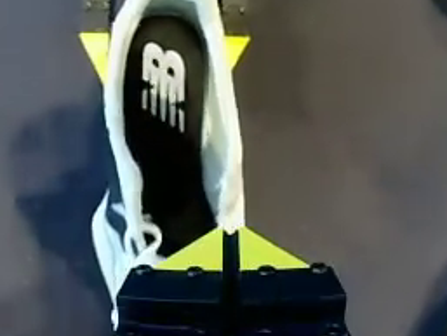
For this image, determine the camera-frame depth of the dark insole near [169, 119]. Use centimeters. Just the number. 25.0
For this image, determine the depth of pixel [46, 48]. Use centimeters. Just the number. 26.0
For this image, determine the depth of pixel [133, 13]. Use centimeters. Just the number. 18.5
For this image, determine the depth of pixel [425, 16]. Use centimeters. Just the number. 34.2
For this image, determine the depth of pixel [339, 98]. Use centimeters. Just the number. 32.1
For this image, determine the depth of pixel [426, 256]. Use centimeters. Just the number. 36.1
